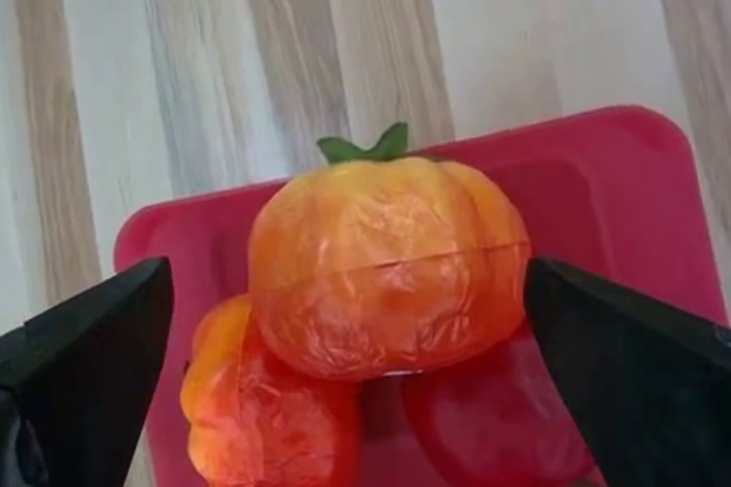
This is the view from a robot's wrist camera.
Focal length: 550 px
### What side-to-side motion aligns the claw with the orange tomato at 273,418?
1.8cm left, more or less.

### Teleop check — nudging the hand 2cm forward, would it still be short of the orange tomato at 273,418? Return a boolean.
True

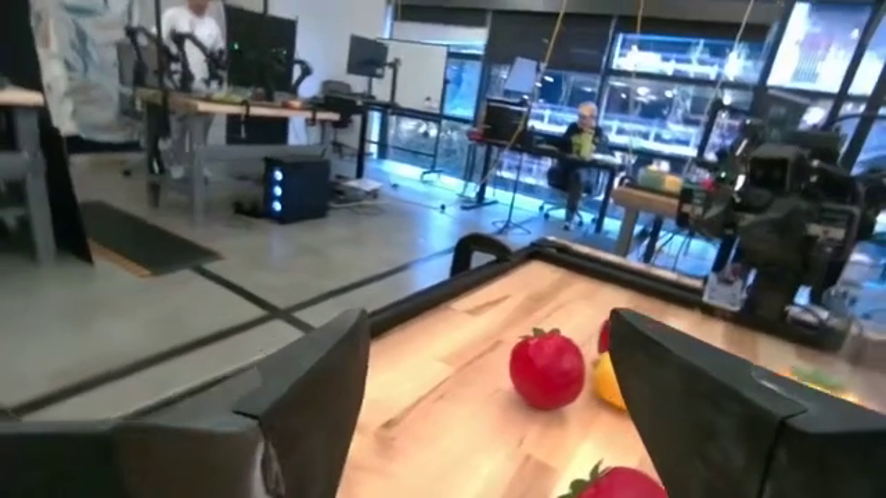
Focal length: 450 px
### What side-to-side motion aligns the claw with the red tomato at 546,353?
7.3cm right, more or less.

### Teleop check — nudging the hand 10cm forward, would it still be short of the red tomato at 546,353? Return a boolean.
True

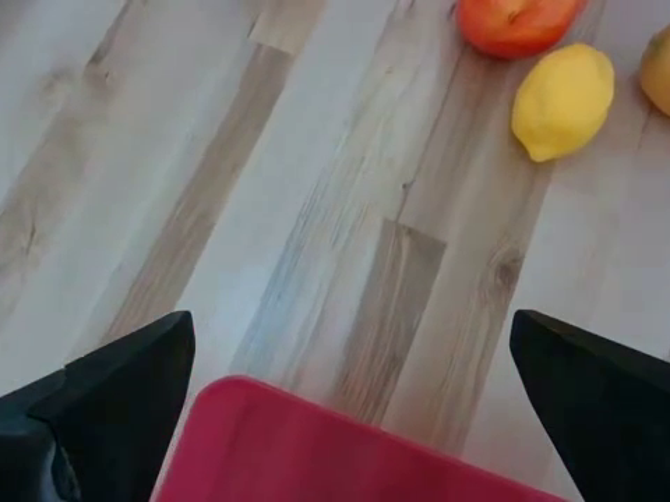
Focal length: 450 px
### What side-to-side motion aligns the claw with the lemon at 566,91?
12.6cm right, more or less.

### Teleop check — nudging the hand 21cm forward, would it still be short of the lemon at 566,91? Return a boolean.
False

